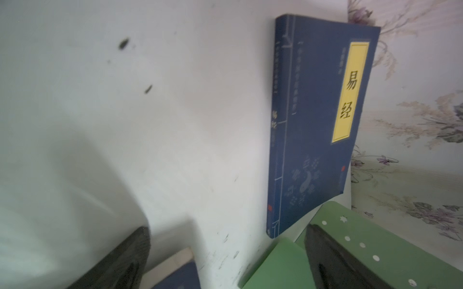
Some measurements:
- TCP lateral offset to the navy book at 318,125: right by 9 cm
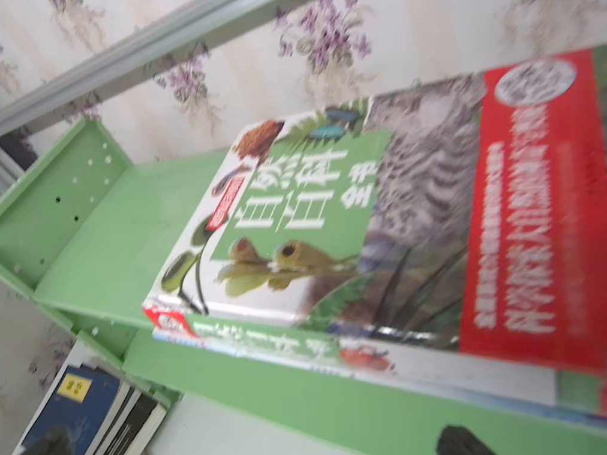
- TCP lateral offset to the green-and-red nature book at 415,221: right by 8 cm
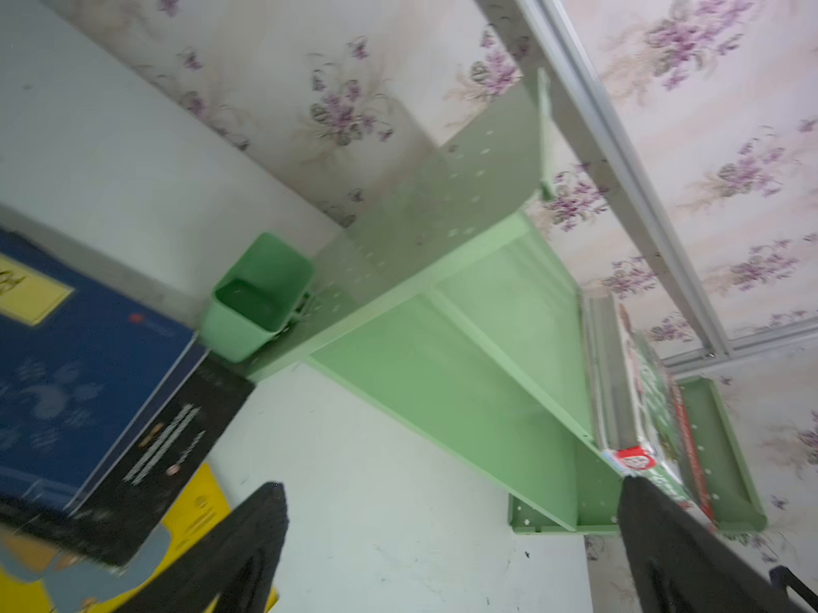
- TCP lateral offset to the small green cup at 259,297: left by 23 cm
